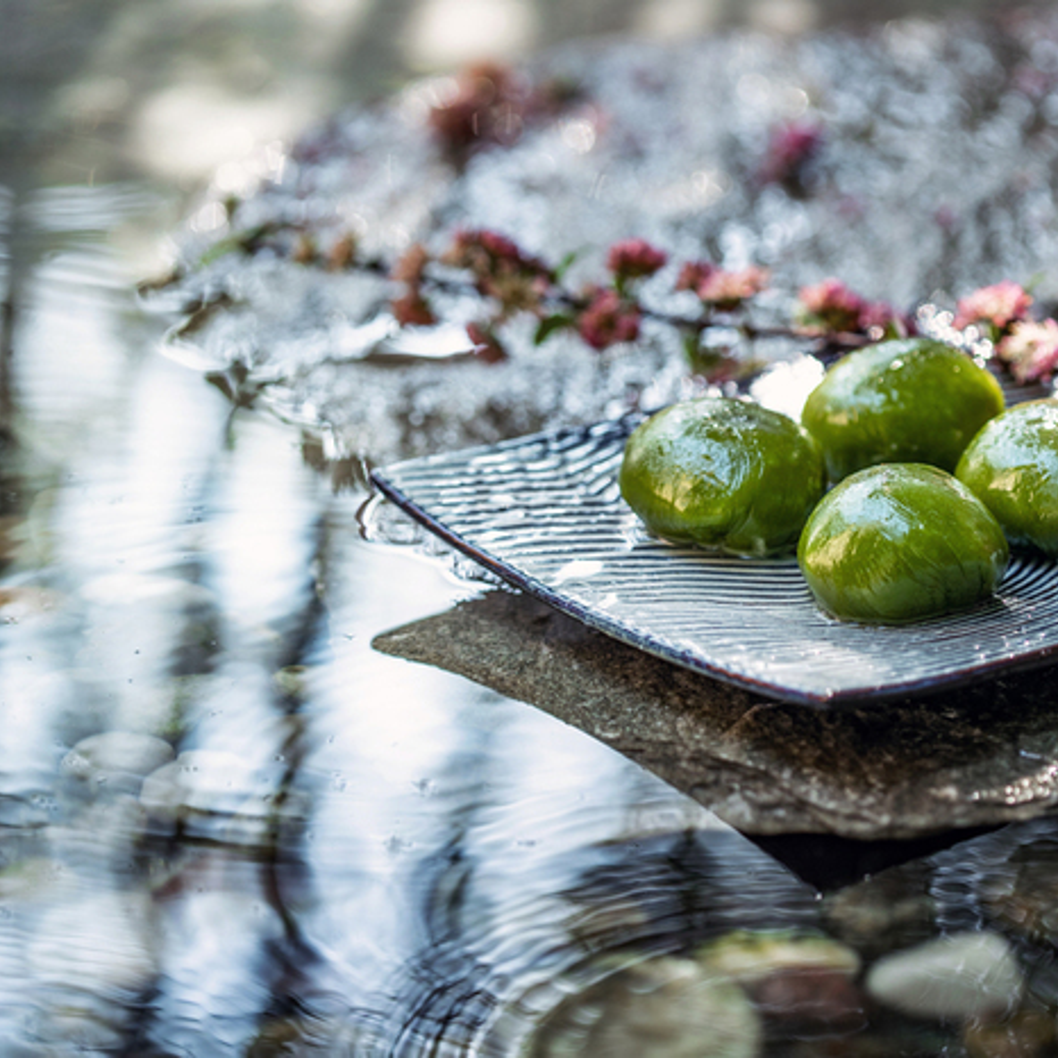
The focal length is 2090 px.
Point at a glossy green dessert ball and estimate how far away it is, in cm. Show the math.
Location: (902, 546)
Edge pixels: (800, 552), (1006, 541)
Span in the image = sqrt((1006 - 800)^2 + (552 - 541)^2) = 206 px
Physical span: about 4.3 cm
Distance = focal length * physical span / span in the image = 2090 * 4.3 / 206 = 43.6 cm
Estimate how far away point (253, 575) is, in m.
0.502
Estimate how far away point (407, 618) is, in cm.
48.2
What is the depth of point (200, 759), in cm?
43.8
